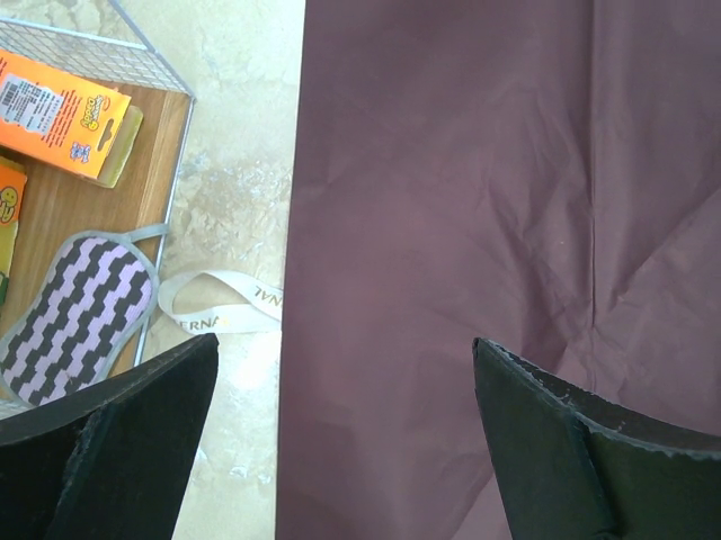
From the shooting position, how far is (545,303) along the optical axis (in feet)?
1.27

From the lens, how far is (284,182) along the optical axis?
1.293 feet

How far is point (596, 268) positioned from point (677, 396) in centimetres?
13.3

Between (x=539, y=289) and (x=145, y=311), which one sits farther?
(x=539, y=289)

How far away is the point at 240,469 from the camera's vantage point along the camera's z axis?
0.38 meters

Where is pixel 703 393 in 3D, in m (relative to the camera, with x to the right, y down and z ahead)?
(0.297, 0.106, 0.383)

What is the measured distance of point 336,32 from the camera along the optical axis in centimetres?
40.6

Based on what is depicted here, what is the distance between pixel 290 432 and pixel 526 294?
0.24 metres

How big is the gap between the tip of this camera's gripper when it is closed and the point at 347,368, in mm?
233

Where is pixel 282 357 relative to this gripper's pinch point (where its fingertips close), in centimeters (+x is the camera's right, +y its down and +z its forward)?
(-6.6, 4.8, 23.1)

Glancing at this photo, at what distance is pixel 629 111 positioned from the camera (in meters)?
0.40

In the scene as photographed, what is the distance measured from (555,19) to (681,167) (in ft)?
0.59

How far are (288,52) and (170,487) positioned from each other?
15.44 inches

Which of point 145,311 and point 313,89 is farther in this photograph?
point 313,89

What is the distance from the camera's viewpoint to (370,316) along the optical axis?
380mm

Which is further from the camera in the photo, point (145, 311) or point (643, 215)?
point (643, 215)

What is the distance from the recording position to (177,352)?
124 millimetres

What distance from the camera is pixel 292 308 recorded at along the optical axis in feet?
1.25

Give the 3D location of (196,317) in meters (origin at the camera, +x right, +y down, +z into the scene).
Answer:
(-0.148, 0.038, 0.378)

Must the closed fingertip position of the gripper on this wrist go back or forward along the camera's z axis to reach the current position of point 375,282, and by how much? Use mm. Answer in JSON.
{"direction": "forward", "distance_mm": 235}

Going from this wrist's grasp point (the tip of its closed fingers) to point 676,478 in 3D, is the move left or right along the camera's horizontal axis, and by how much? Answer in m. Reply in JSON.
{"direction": "right", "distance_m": 0.046}

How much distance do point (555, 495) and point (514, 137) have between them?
368 millimetres

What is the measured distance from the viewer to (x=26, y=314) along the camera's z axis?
0.35 meters

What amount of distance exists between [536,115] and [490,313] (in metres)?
0.19

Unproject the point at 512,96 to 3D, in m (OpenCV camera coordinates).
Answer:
(0.132, -0.163, 0.400)
